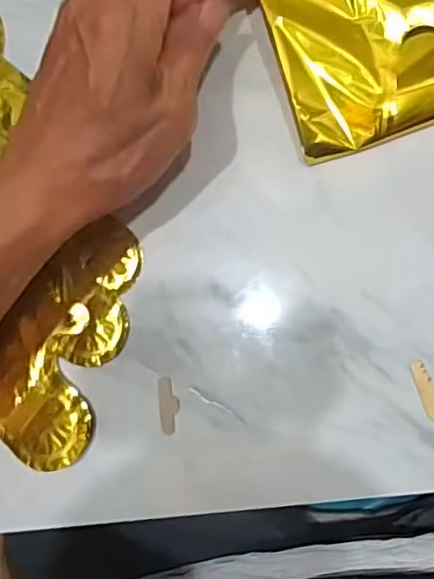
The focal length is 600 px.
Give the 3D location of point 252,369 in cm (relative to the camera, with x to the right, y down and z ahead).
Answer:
(1.8, 3.9, 29.8)

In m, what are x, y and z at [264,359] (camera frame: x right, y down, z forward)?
(0.024, 0.034, 0.297)

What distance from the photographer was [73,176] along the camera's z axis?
248 millimetres

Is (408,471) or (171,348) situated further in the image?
(171,348)

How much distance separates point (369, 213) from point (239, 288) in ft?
0.246

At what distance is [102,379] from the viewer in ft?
1.024

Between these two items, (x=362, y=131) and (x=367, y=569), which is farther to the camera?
(x=367, y=569)

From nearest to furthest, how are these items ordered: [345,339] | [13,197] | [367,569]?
[13,197] → [345,339] → [367,569]

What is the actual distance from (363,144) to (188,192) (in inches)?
3.65

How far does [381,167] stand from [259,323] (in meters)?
0.097

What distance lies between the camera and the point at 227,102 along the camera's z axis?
306mm

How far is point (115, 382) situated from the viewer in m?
0.311

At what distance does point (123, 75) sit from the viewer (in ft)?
0.776

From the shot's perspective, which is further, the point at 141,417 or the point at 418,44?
the point at 141,417

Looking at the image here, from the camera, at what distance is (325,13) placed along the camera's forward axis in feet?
0.918

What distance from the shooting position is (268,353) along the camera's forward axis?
29.6cm

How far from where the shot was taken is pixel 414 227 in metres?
0.280

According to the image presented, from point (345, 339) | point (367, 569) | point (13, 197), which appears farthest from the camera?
point (367, 569)

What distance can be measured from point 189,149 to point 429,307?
145 mm

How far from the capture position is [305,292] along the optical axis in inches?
11.52

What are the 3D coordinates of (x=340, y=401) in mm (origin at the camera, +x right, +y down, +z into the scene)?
(60, 53, 286)

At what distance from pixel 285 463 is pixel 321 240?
0.356 feet
